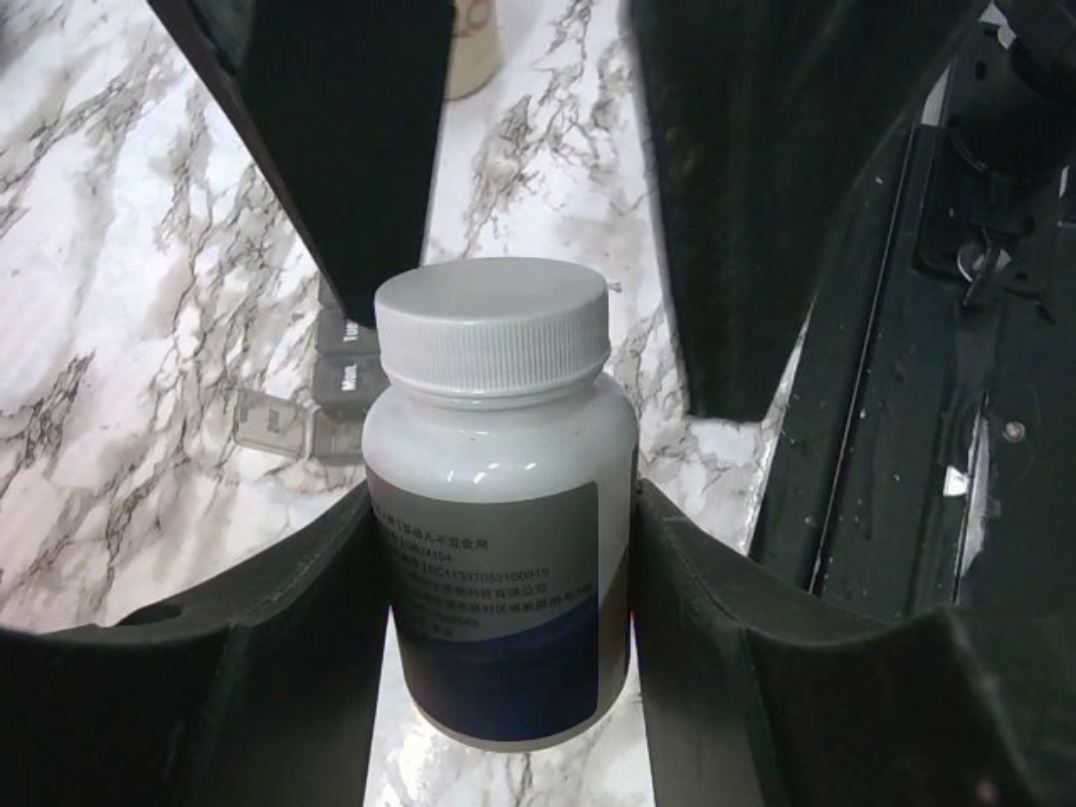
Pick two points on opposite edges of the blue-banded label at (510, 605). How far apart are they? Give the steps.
Actual size ≈ 4.3 cm
Endpoints: (394, 605), (626, 605)
Apparent size = 626 - 394 = 232 px
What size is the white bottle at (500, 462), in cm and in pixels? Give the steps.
Actual size ≈ 9.2 cm
Endpoints: (500, 259), (500, 750)
Apparent size = 750 - 259 = 491 px
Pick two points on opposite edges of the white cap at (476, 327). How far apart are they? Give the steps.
Actual size ≈ 3.5 cm
Endpoints: (379, 331), (608, 322)
Apparent size = sqrt((608 - 379)^2 + (331 - 322)^2) = 229 px
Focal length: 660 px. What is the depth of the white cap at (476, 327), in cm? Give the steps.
Depth = focal length * actual size / apparent size = 660 * 3.5 / 229 = 10.1 cm
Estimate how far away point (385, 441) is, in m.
0.106
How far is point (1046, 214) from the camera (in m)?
0.378
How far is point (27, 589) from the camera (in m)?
0.327
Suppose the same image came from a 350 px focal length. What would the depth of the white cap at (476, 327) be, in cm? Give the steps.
Depth = focal length * actual size / apparent size = 350 * 3.5 / 229 = 5.3 cm
